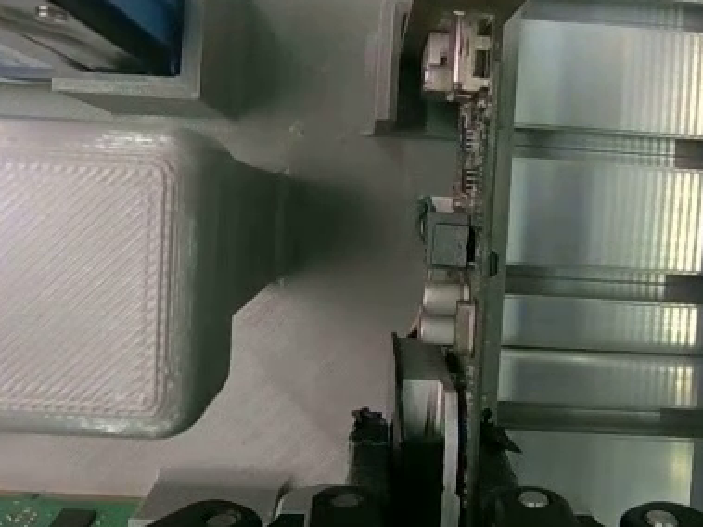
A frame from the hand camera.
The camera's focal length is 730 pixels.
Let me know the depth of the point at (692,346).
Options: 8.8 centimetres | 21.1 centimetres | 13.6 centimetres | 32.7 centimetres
21.1 centimetres
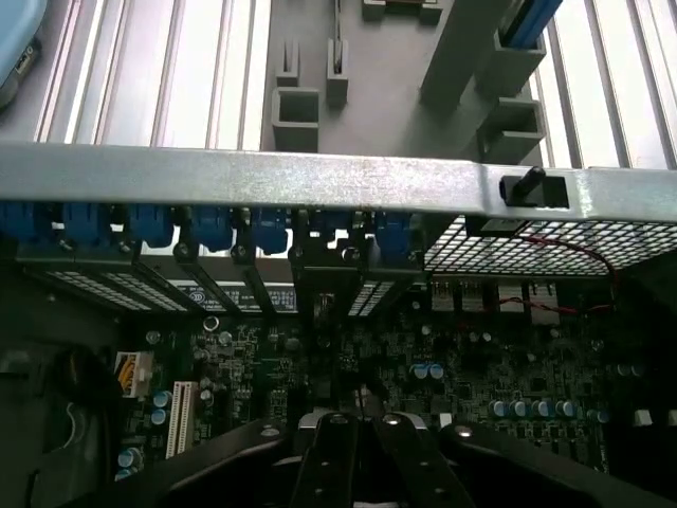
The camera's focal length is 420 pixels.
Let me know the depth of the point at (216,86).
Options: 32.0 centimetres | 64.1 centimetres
32.0 centimetres
